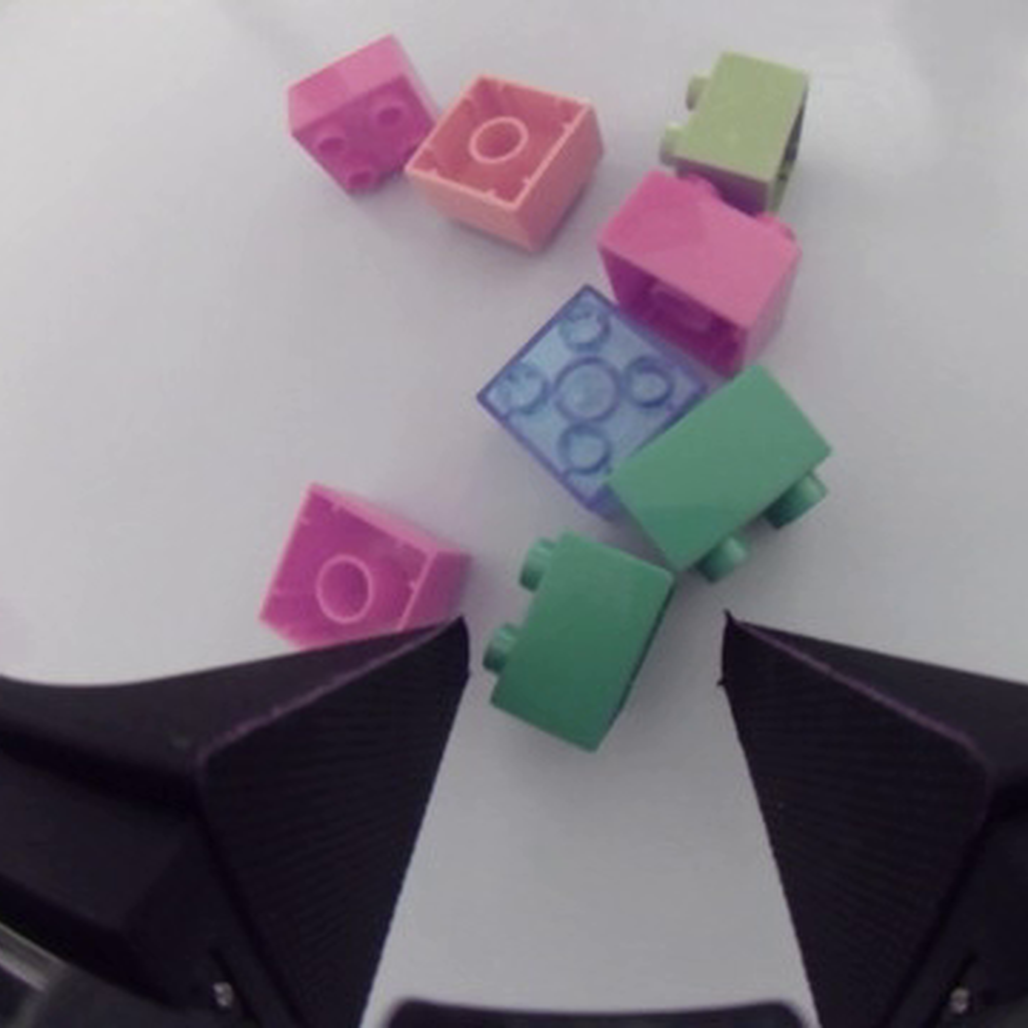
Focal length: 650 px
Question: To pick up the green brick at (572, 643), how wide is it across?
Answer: I'd say 2.0 cm.

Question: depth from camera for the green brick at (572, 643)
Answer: Approximately 9.8 cm.

